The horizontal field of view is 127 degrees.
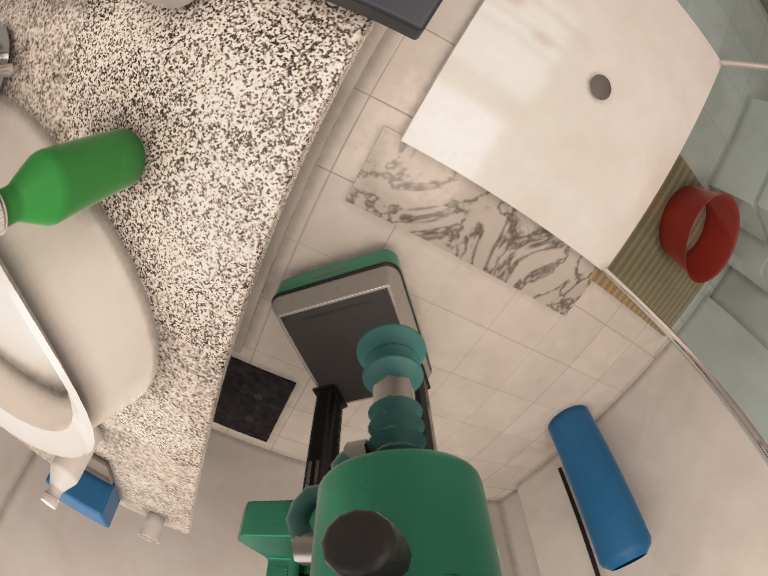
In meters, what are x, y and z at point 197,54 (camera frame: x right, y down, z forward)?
(-0.179, -0.225, 0.248)

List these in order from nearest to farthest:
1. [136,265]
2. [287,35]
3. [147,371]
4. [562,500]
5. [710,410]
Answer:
[287,35] < [136,265] < [147,371] < [710,410] < [562,500]

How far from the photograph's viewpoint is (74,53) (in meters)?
0.218

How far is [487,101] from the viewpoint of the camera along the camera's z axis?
1009mm

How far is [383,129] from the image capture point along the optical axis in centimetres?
108.3

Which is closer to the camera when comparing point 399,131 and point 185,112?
point 185,112

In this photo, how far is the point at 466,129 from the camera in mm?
1058

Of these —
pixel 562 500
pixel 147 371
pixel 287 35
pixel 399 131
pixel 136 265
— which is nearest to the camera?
pixel 287 35

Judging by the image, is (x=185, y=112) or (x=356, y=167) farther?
(x=356, y=167)

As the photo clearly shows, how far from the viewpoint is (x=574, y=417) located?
1764 mm

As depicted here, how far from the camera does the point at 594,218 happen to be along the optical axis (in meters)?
1.214

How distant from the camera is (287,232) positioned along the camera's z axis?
126.8 centimetres

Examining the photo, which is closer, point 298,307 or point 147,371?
point 147,371

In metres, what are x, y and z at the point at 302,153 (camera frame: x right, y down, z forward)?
(-0.078, -0.129, 0.312)

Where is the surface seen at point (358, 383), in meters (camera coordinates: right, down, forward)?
(-0.099, 0.371, 1.315)

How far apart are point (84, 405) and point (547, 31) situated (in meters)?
1.492

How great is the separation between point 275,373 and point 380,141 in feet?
3.846

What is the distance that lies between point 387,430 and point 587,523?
1999 mm

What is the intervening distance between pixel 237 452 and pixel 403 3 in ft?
7.280

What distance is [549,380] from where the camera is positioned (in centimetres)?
170.5

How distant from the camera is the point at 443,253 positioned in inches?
52.24

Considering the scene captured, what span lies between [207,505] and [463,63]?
2.305 m

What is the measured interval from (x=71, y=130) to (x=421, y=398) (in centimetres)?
115.3
